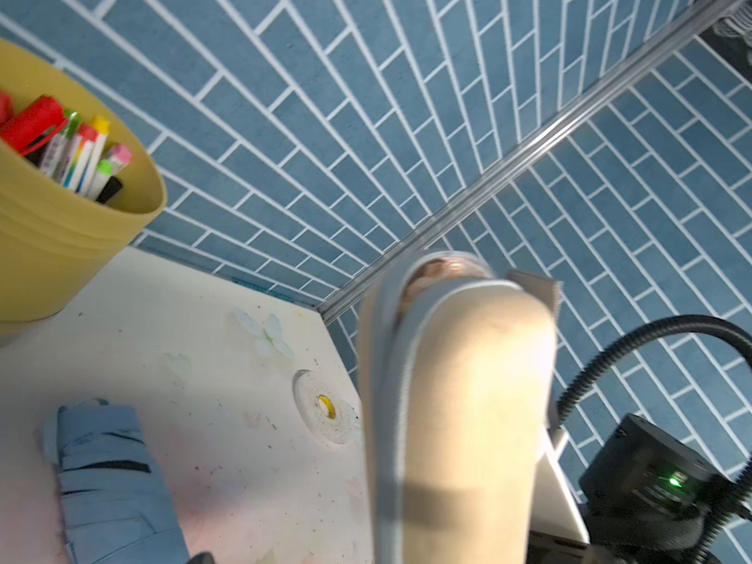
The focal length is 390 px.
**Question:** What left-right shift would put the TCP in line with the light blue umbrella near <114, 502>?
**Answer:** Should be 190 millimetres to the left.

**Question:** How far ahead of the fingertips is the light blue umbrella near <114, 502>, measured along the gripper's pointing direction?
**Answer:** Roughly 123 millimetres.

